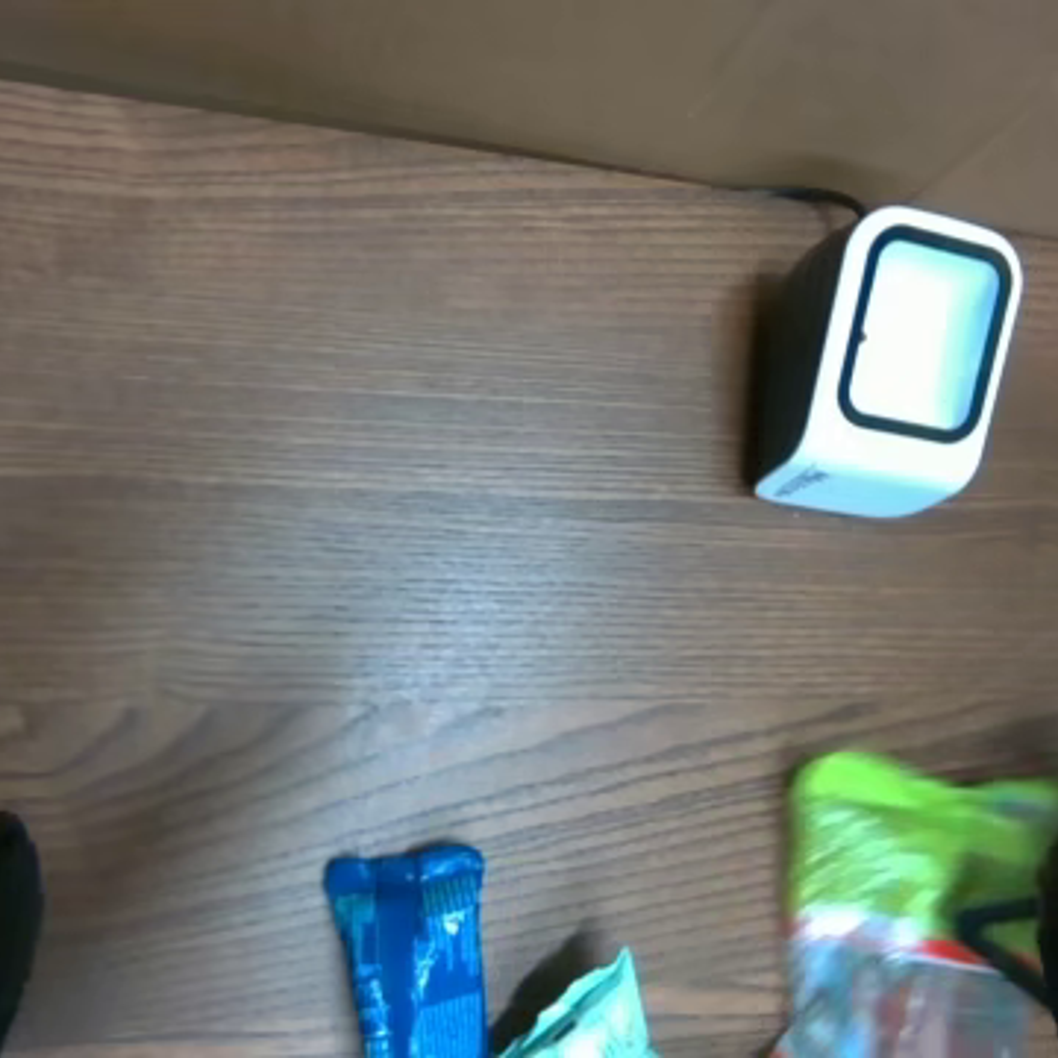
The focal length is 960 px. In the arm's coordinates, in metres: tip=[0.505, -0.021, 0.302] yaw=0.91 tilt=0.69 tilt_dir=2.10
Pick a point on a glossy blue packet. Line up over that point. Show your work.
Glossy blue packet: at (401, 897)
Going straight down, the gripper lands at: (300, 740)
Error right in the image ≈ 0.040 m
Error up in the image ≈ -0.059 m
Image right, in the arm's axes = (cos(yaw), sin(yaw)) = (cos(0.91), sin(0.91)) = (0.614, 0.790)
Image up, in the arm's axes = (-sin(yaw), cos(yaw)) = (-0.790, 0.614)
Move = error right × image right + error up × image up = 0.040 × (0.614, 0.790) + (-0.059) × (-0.790, 0.614) = (0.071, -0.005) m
New position = tip + move = (0.505, -0.021) + (0.071, -0.005) = (0.576, -0.026) m
Length of the move = √(0.071² + (-0.005)²) = 0.071 m
Lined up before moving (within 0.02 m)? 0.071 ≥ 0.02, so no
